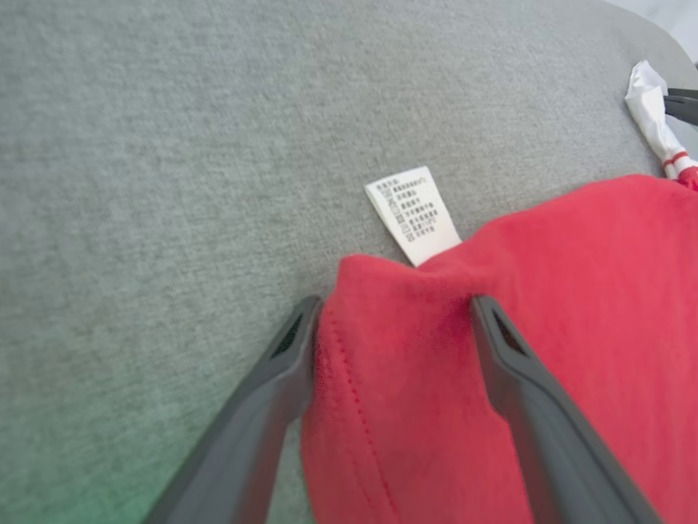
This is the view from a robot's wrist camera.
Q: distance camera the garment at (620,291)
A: 5.7 inches.
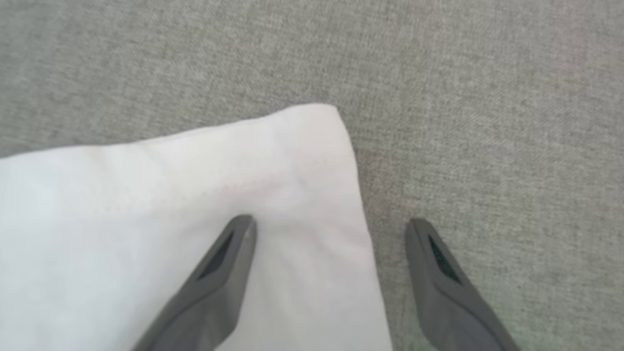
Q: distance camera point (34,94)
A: 5.0 inches.
